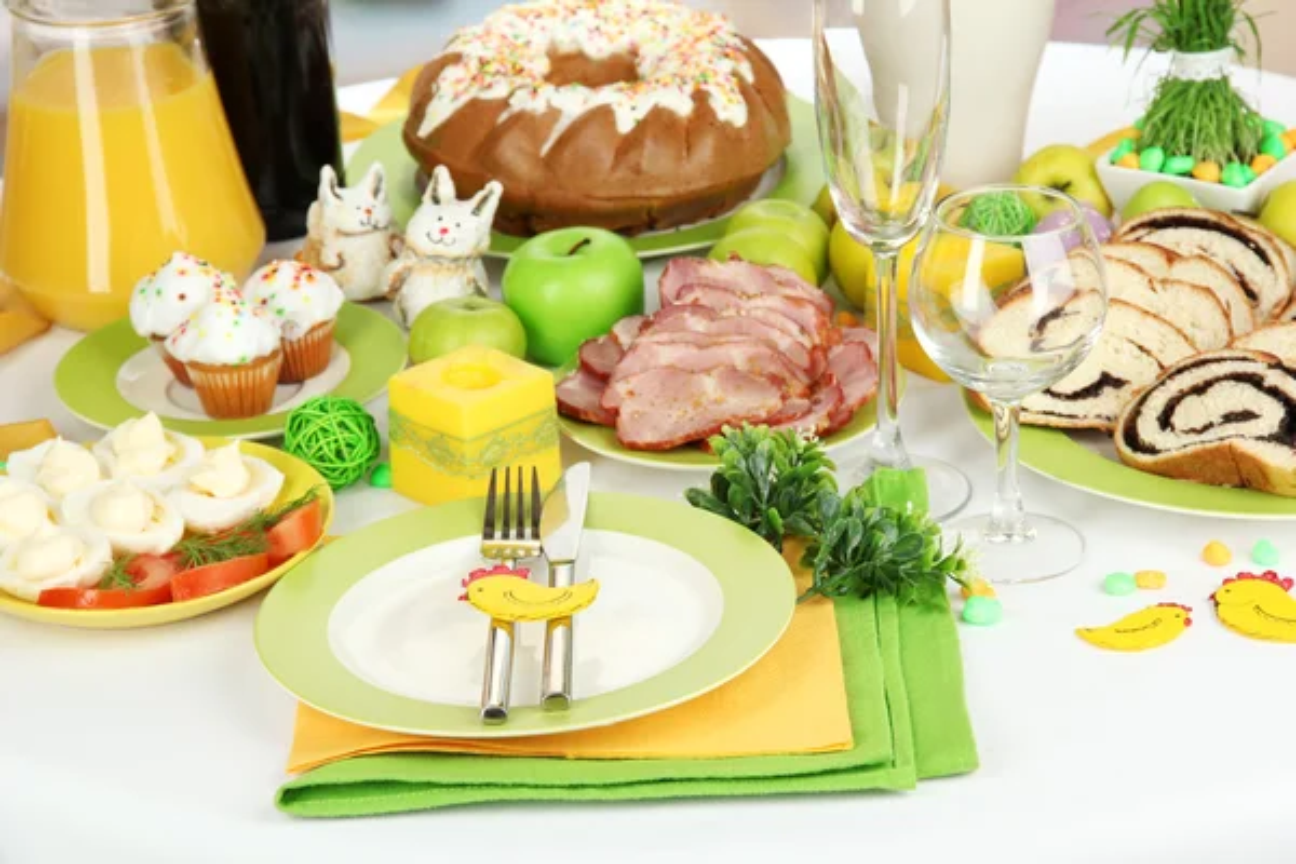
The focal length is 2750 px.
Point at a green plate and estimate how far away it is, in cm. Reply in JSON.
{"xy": [433, 590], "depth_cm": 114.2}
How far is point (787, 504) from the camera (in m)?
1.167
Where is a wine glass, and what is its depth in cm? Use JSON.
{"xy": [1009, 342], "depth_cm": 112.2}
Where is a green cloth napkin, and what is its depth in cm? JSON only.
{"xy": [880, 752], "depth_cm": 101.8}
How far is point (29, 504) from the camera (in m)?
1.136
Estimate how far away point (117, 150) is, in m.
1.413
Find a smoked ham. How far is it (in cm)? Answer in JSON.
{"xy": [722, 359], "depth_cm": 127.9}
